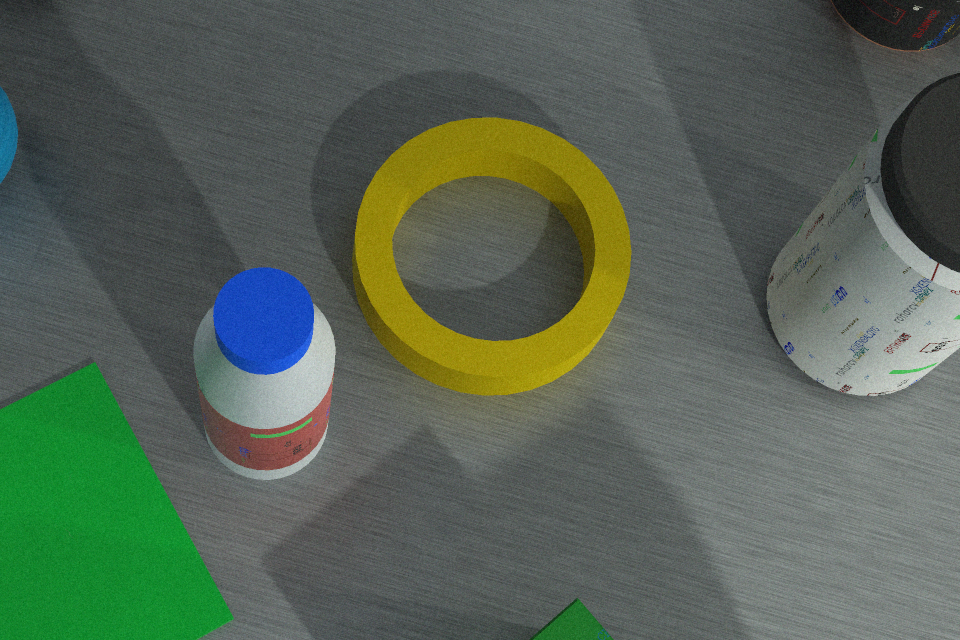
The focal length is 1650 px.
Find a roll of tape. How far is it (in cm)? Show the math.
Pixel: (532, 169)
Opposite edges: (426, 379), (550, 132)
Size in the image = √((550 - 426)² + (379 - 132)²) = 276 px
True size ≈ 10.6 cm
Depth = focal length × true size / size in the image = 1650 × 10.6 / 276 = 63.4 cm
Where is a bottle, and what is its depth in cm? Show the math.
Pixel: (264, 374)
Opposite edges: (196, 373), (333, 373)
Size in the image = 333 - 196 = 137 px
True size ≈ 4.3 cm
Depth = focal length × true size / size in the image = 1650 × 4.3 / 137 = 51.8 cm
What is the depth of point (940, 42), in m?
0.68
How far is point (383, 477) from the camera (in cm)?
60.4
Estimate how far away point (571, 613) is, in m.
0.53
